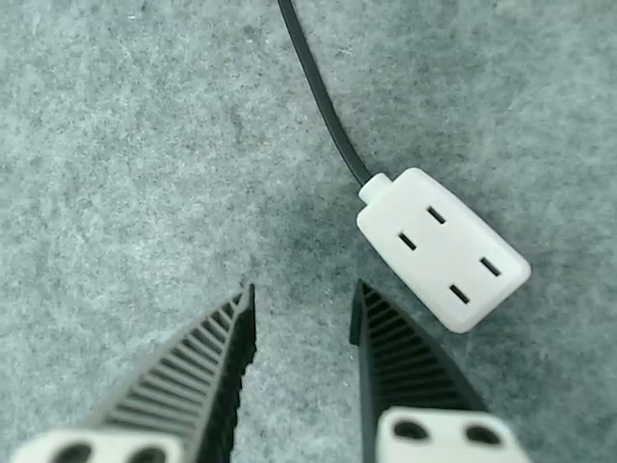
The segment joining the white outlet socket block located at 442,249 and the spot at pixel 179,404 has a length of 0.085 m.
From where the picture was taken, the spot at pixel 457,231 is about 0.130 m away.
distance from the spot at pixel 279,331 to the spot at pixel 390,350 is roughly 0.072 m
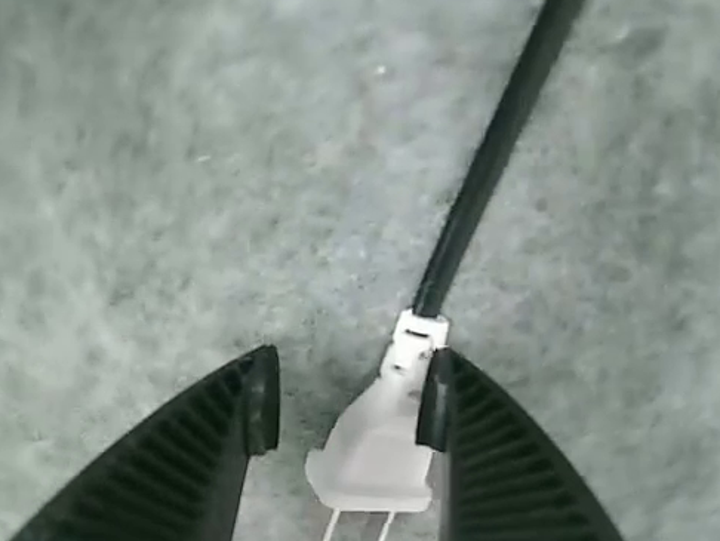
The segment joining the white two-prong plug located at 375,463 and the spot at pixel 34,270 has a length of 0.072 m.
From where the picture was taken, the white two-prong plug located at 375,463 is about 0.131 m away.
distance from the spot at pixel 637,319 to the spot at pixel 535,88 is roughly 0.050 m
